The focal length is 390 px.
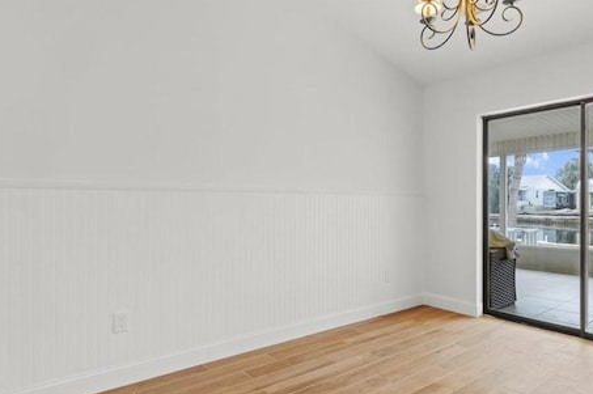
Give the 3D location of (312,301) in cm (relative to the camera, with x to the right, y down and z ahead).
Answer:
(16, 97, 354)

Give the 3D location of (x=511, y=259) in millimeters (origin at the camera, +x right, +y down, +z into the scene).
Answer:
(2375, 695, 4024)

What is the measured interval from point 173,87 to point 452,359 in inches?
114

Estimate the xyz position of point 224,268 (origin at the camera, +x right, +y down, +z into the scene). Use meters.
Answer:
(-0.55, 0.57, 3.08)

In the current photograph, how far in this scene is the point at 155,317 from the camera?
2.80m

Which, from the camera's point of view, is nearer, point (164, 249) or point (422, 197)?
point (164, 249)

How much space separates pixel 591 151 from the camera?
127 inches

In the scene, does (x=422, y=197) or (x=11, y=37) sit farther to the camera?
(x=422, y=197)

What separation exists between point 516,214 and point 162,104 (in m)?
3.54

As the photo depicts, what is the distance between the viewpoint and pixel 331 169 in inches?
147

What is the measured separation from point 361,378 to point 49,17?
9.81 ft

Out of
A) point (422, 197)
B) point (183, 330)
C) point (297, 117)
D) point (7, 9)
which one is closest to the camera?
point (7, 9)

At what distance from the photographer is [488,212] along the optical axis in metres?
3.98

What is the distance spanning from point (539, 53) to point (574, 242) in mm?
1775

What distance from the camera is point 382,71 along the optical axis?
416 centimetres

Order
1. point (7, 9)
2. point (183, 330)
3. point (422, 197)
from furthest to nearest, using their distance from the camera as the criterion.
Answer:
point (422, 197), point (183, 330), point (7, 9)

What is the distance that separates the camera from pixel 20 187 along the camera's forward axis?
2433 mm

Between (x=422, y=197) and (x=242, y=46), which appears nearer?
(x=242, y=46)

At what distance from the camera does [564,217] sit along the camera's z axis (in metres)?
3.41

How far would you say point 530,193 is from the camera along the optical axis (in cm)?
378

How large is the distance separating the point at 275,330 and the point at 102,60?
236 cm

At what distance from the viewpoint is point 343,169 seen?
382 cm

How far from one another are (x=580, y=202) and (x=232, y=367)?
10.8 ft
